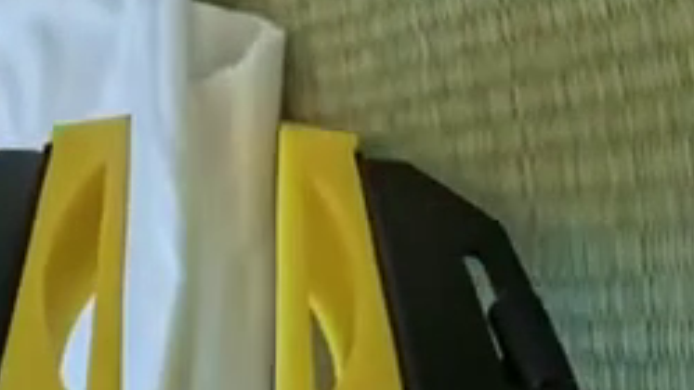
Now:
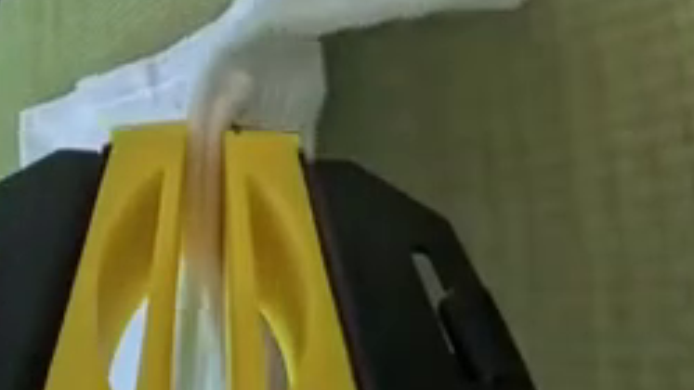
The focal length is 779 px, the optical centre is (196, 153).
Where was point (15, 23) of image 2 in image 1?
out of view
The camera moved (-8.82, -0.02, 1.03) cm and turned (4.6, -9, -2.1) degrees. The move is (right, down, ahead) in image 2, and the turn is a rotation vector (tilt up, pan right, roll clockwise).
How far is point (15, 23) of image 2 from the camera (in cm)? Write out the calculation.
In image 1: out of view, so can't triangulate
Depth ≈ 83.6 cm
